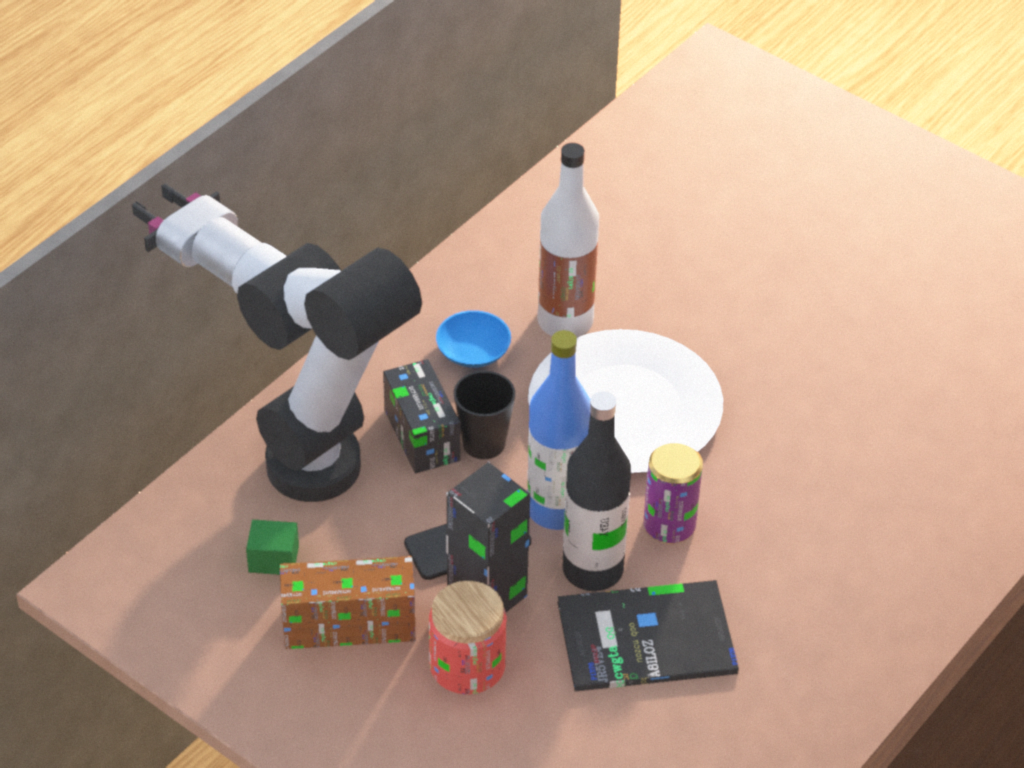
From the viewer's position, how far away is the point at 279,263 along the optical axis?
2861 millimetres

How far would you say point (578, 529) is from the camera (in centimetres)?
285.8

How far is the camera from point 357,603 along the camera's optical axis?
2.813 m

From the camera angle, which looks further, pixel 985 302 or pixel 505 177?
pixel 505 177

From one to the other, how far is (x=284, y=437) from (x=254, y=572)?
16.9 centimetres

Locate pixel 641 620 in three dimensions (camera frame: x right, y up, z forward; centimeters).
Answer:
(15.5, -28.4, 288.8)

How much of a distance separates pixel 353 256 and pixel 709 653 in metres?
0.958

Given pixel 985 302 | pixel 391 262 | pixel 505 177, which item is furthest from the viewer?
pixel 505 177

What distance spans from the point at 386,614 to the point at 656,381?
1.807 feet

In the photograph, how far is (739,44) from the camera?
3.662 m

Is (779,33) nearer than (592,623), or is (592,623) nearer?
(592,623)

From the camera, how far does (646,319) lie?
325.4 centimetres

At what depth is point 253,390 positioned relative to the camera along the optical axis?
3.475 m

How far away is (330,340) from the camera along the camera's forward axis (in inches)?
107.63

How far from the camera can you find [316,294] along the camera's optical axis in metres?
2.700

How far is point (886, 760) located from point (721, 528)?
65.0 cm

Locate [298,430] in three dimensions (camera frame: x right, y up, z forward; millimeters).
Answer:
(-260, -57, 2933)

